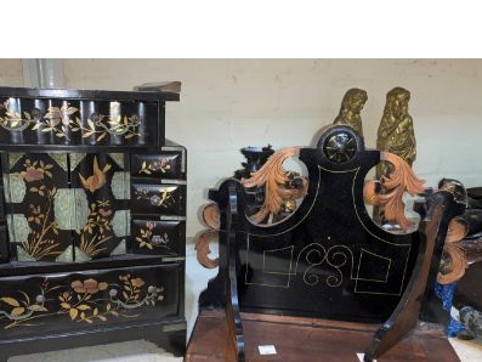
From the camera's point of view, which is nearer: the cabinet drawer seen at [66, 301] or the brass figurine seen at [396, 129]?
The cabinet drawer.
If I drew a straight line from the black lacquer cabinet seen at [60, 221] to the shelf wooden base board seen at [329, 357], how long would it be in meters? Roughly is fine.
0.42 meters.
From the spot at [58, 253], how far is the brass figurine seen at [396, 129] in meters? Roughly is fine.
0.63 meters.
